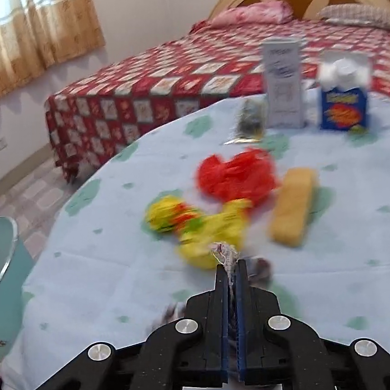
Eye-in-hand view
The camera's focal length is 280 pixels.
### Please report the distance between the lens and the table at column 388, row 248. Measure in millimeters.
Approximately 188 millimeters.

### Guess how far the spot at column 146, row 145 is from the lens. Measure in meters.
Approximately 0.409 meters.

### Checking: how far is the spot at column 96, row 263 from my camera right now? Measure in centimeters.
Approximately 24.8 centimeters.

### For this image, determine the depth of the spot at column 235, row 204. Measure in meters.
Approximately 0.218 meters.

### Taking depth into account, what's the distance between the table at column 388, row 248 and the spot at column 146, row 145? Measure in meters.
Approximately 0.340 meters.

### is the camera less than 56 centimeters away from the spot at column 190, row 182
Yes.

